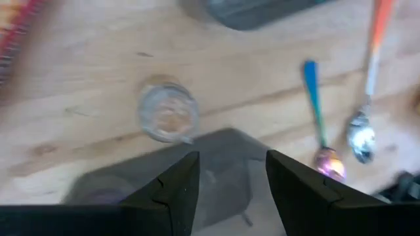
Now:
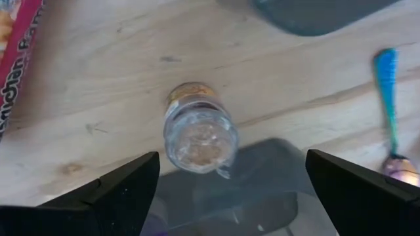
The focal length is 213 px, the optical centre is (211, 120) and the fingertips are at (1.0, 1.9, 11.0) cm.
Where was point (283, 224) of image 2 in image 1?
[237, 210]
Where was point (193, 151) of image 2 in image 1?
[164, 120]
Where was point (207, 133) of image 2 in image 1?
[175, 105]
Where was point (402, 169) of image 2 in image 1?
[331, 158]
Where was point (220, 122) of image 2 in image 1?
[185, 98]
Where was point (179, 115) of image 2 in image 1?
[153, 93]
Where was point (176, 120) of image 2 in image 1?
[151, 97]
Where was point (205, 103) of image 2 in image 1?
[173, 86]
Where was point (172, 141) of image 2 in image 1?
[146, 115]
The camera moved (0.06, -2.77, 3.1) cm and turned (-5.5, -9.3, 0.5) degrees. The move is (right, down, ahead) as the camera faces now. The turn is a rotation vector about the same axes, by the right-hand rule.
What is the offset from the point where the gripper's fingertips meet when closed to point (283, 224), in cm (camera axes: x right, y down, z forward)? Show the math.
Same point in image 1: (237, 210)
Lens distortion: small
Corrected for the turn = (237, 210) rotated by (5.5, 9.3, -0.5) degrees = (272, 189)
Disparity in y = 189 - 224 = -35 px
Pixels from centre = 189 - 120 = 69 px
Depth = (focal length * move down - pixels from centre * move ahead) / disparity = (213 * (-2.77) - 69 * 3.1) / (-35) = (-590.01 - 213.9) / (-35) = -803.91 / (-35) = 23.0 cm
Right of the camera: about 7.8 cm
Down from the camera: about 11.4 cm
Offset = (right, down, depth) - fingertips = (7.8, 11.4, 23.0) - (1.0, 1.9, 11.0) = (6.8, 9.5, 12.0) cm
Between the fingers? no
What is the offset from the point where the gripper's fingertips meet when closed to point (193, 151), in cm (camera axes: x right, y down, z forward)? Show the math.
Same point in image 1: (164, 120)
Lens distortion: small
Corrected for the turn = (164, 120) rotated by (5.5, 9.3, -0.5) degrees = (199, 100)
Disparity in y = 100 - 151 = -51 px
Pixels from centre = 100 - 120 = -20 px
Depth = (focal length * move down - pixels from centre * move ahead) / disparity = (213 * (-2.77) - (-20) * 3.1) / (-51) = (-590.01 - (-62)) / (-51) = -528.01 / (-51) = 10.4 cm
Right of the camera = (x - centre x) * depth / focal length = (193 - 211) * 10.4 / 213 = -0.9 cm
Down from the camera = (y - centre y) * depth / focal length = (151 - 120) * 10.4 / 213 = 1.5 cm
Offset = (right, down, depth) - fingertips = (-0.9, 1.5, 10.4) - (1.0, 1.9, 11.0) = (-1.9, -0.4, -0.6) cm
Between the fingers? yes
